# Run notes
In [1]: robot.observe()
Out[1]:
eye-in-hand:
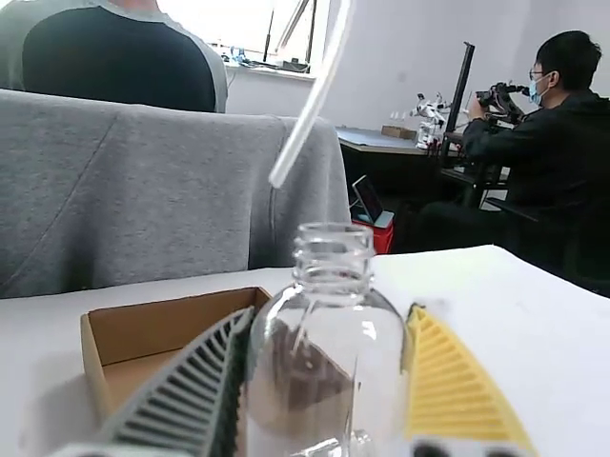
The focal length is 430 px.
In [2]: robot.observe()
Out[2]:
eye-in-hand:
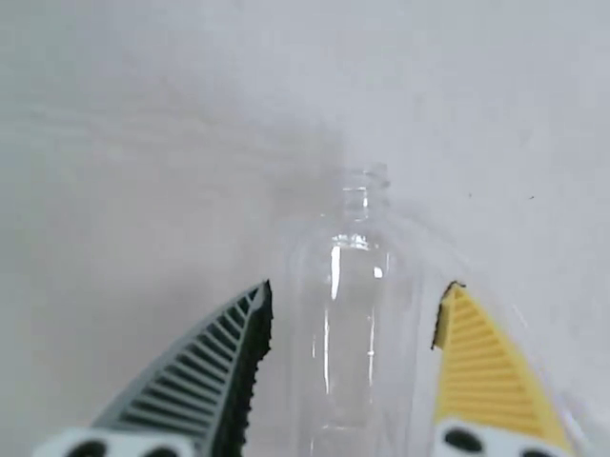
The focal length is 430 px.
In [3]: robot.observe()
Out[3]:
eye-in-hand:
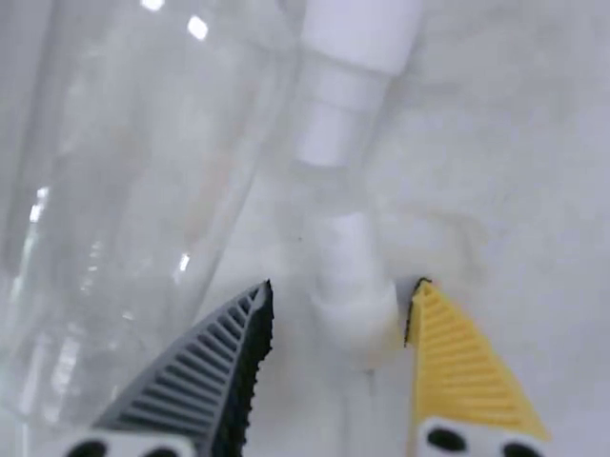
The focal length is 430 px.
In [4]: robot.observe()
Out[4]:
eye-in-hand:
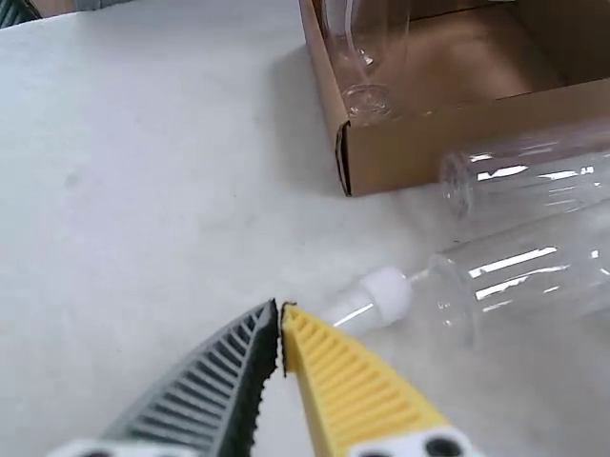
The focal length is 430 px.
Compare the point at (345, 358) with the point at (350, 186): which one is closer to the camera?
point at (345, 358)

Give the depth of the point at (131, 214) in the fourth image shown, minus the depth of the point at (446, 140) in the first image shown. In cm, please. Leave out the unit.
-190.1

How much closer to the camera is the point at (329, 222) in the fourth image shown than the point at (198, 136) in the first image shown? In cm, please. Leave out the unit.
22.5

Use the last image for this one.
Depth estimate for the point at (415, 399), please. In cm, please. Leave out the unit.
9.1

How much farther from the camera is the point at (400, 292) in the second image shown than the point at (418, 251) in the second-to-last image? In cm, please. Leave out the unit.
2.3

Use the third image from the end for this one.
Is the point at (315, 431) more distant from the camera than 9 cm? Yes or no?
yes

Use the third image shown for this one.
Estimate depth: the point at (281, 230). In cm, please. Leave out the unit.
13.3

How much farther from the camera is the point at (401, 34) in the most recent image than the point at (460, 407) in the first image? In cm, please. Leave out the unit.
27.2

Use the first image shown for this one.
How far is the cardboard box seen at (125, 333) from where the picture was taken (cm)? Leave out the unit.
39.0

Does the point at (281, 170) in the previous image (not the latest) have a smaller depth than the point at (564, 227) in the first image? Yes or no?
yes

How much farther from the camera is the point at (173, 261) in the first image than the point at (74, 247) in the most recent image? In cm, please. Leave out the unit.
24.7

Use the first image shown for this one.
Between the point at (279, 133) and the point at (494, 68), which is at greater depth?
point at (494, 68)

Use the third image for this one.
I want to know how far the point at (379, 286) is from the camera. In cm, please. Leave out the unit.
12.2

